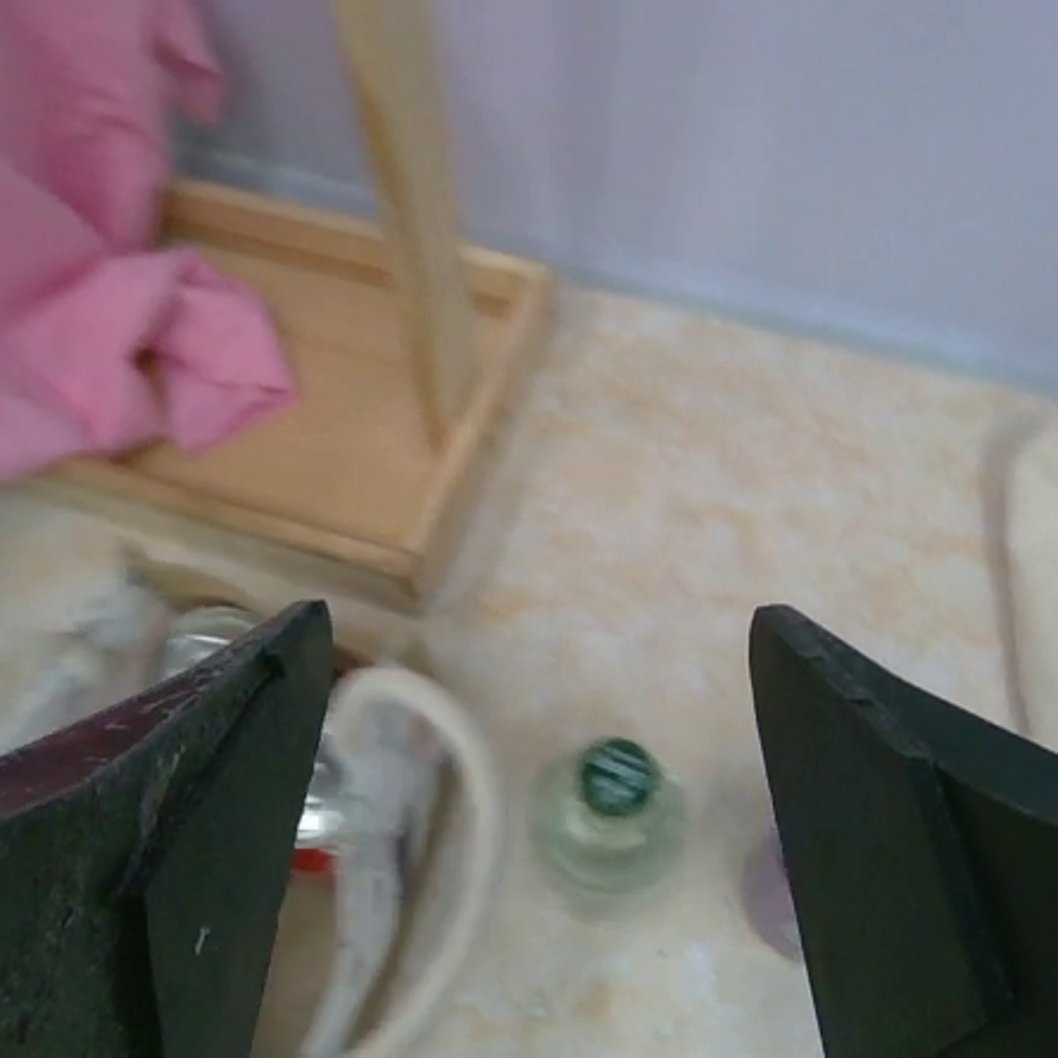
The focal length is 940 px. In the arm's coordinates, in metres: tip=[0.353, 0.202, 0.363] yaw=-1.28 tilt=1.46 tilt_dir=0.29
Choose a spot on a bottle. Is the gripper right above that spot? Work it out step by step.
Bottle: pixel (612, 823)
Spot straight below the gripper: (549, 943)
Error right in the image ≈ 0.022 m
Error up in the image ≈ 0.018 m
Image right, in the arm's axes = (cos(yaw), sin(yaw)) = (cos(-1.28), sin(-1.28)) = (0.287, -0.958)
Image up, in the arm's axes = (-sin(yaw), cos(yaw)) = (0.958, 0.287)
Move = error right × image right + error up × image up = 0.022 × (0.287, -0.958) + 0.018 × (0.958, 0.287) = (0.024, -0.016) m
Target = tip + move = (0.353, 0.202) + (0.024, -0.016) = (0.377, 0.186) m
Length of the move = √(0.024² + (-0.016)²) = 0.029 m
Lined up (within 0.02 m)? 0.029 ≥ 0.02, so no
